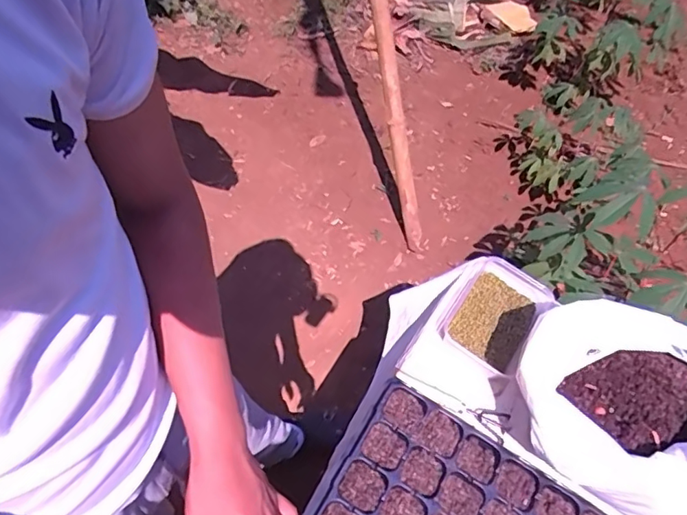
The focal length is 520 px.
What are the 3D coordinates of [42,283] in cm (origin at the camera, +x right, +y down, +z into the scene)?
(-15.6, 1.4, 27.0)

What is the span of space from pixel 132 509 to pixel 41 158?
401 millimetres

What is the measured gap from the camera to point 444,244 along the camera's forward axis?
5.997ft

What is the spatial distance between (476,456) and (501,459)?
0.102 feet

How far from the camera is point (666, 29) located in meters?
2.21

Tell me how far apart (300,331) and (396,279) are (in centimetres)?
36.7

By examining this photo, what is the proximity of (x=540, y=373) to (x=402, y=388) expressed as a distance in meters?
0.17

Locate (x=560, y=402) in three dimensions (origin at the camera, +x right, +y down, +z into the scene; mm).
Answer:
(244, 162, 585)

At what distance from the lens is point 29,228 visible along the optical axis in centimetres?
24.4

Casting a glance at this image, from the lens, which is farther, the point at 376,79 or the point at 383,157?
the point at 376,79

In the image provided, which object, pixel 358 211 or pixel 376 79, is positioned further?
pixel 376 79

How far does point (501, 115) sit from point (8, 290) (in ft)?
7.55

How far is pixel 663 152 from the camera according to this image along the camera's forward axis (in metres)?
2.30

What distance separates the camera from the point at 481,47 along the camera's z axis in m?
2.69

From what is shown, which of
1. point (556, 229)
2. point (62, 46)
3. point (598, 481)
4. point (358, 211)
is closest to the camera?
point (62, 46)

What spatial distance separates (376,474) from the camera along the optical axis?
0.60 m

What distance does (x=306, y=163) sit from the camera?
204.2 centimetres

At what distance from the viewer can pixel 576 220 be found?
1.24 metres

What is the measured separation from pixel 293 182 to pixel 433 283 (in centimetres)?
118.2

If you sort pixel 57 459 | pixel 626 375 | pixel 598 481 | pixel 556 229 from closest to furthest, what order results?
1. pixel 57 459
2. pixel 598 481
3. pixel 626 375
4. pixel 556 229

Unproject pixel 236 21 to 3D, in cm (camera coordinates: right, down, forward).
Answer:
(-54.0, -119.4, 264.0)

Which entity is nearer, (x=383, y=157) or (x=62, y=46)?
(x=62, y=46)

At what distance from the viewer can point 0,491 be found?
32.3 centimetres
